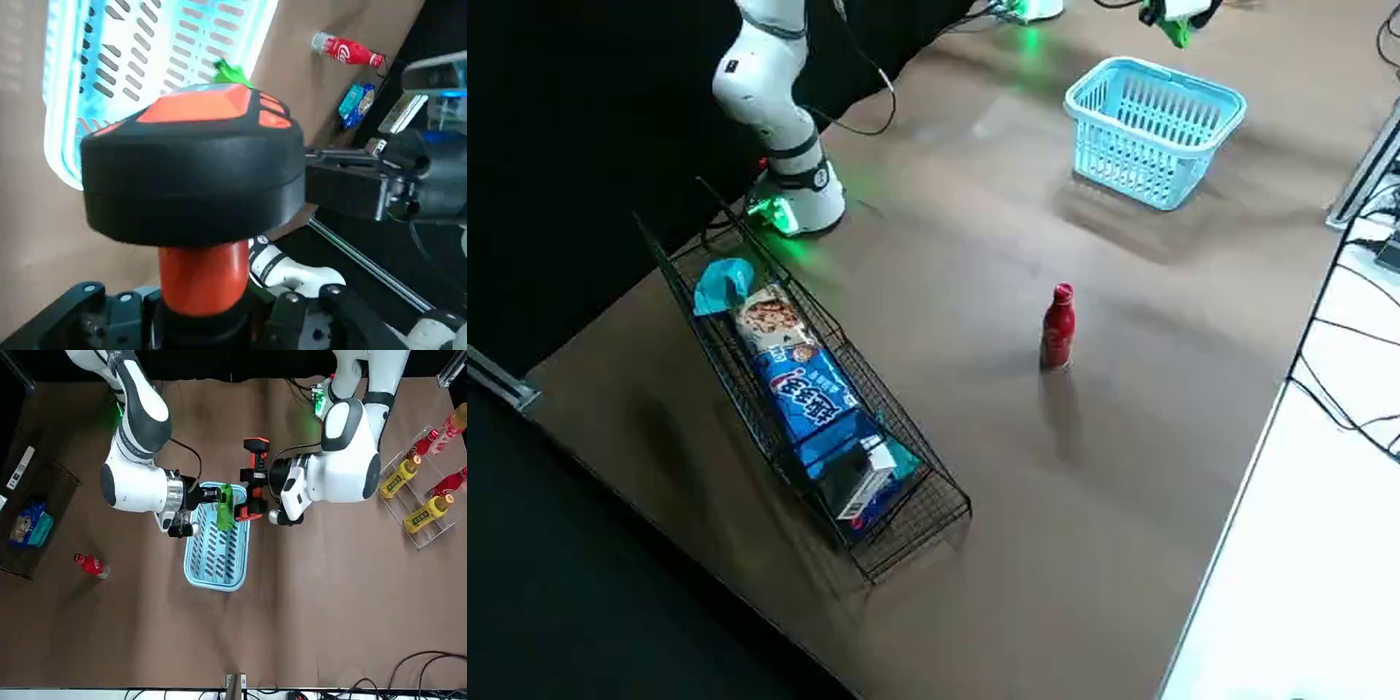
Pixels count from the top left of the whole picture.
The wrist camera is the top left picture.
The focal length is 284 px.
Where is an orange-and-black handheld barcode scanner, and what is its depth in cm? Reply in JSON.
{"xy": [193, 175], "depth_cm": 6.8}
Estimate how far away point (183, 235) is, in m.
0.071
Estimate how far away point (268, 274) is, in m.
0.865
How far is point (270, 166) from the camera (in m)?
0.073
